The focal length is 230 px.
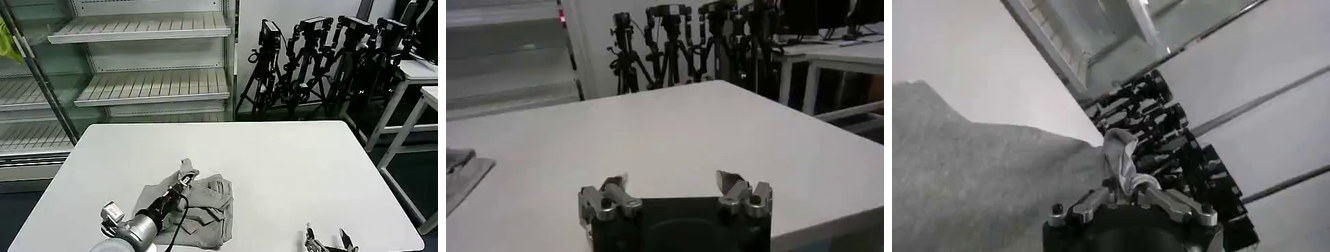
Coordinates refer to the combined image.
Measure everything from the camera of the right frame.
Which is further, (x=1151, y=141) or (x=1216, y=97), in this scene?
(x=1216, y=97)

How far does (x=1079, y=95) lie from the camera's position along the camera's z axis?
100.8cm

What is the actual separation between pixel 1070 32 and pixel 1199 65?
0.956 m

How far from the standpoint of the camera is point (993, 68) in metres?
0.350

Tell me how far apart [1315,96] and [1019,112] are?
2439 millimetres

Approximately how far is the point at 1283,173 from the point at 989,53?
3004mm

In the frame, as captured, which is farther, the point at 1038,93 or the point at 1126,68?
the point at 1126,68

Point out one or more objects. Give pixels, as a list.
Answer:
- pinched fabric (1121, 159)

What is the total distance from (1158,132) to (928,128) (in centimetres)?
120.6

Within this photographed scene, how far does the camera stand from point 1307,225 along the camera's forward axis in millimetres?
2869

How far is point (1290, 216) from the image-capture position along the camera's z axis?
9.035 ft

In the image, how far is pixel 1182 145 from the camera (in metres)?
1.508

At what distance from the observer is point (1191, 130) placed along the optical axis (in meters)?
1.993

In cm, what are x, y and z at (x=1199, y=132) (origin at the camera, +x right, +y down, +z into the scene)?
(77.8, 3.2, 199.7)

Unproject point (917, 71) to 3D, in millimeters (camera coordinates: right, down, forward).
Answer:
(-200, -58, 231)

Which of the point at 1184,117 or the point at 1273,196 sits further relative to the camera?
the point at 1273,196

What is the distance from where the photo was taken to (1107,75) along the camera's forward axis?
3.286ft

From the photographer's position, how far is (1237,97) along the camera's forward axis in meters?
1.830
